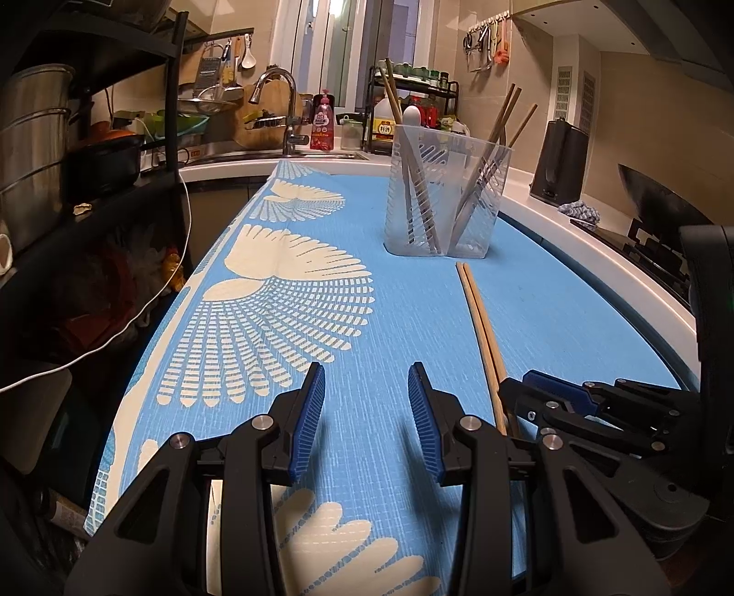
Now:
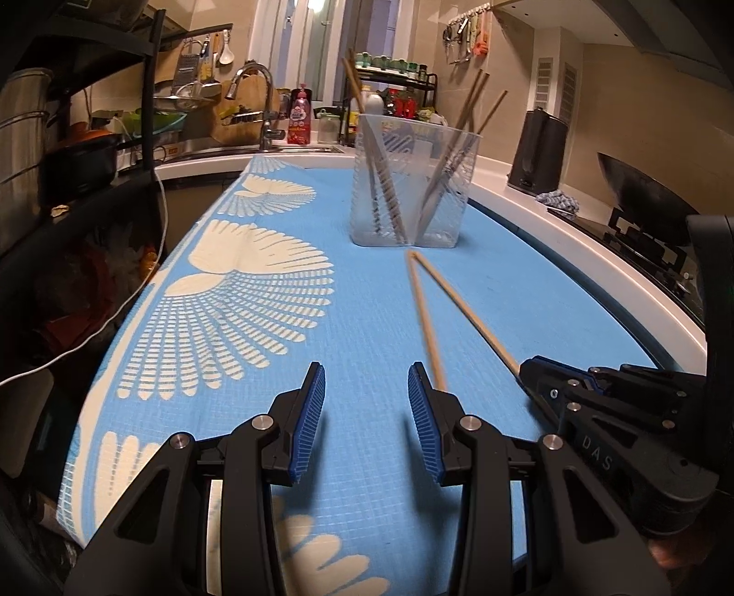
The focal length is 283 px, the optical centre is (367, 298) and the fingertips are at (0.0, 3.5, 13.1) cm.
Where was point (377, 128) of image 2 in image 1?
[414, 139]
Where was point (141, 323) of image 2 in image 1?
[178, 327]
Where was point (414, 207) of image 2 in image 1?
[448, 218]
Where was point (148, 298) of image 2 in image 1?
[184, 302]
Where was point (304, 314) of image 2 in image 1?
[348, 322]
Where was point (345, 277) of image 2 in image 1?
[384, 285]
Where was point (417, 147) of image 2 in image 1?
[451, 159]
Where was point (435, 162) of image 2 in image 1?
[468, 174]
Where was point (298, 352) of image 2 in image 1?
[345, 360]
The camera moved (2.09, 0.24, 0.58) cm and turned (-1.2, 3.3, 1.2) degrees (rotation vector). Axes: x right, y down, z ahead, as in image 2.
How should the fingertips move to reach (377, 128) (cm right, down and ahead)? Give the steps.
Match in image 1: (414, 139)
Lens distortion: too large to triangulate
Depth by eye ≈ 26.2 cm
Right of the camera ≈ 1.0 cm
Down from the camera ≈ -18.2 cm
From the fingertips = (right, down, depth) − fingertips = (1.0, -18.2, 26.2) − (0.0, 3.5, 13.1) = (1.0, -21.7, 13.1) cm
Between the fingers? no
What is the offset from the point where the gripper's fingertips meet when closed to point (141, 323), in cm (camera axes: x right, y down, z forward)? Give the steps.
Match in image 1: (178, 327)
Lens distortion: too large to triangulate
Depth by eye ≈ 16.2 cm
Right of the camera ≈ -17.1 cm
Down from the camera ≈ 1.9 cm
From the fingertips = (right, down, depth) − fingertips = (-17.1, 1.9, 16.2) − (0.0, 3.5, 13.1) = (-17.1, -1.6, 3.1) cm
Between the fingers? no
